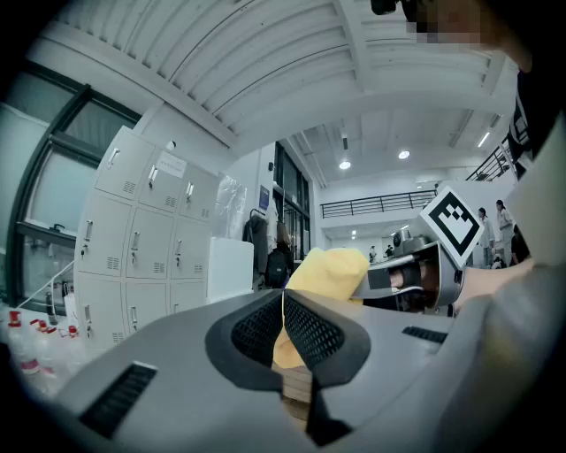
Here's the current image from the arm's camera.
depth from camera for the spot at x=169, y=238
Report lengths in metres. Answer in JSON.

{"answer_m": 0.76}

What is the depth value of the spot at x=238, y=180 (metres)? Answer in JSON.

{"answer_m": 2.01}

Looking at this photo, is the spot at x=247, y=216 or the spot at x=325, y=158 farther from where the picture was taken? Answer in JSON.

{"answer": "spot at x=325, y=158"}

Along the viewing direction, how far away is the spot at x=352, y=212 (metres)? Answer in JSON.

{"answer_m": 6.21}

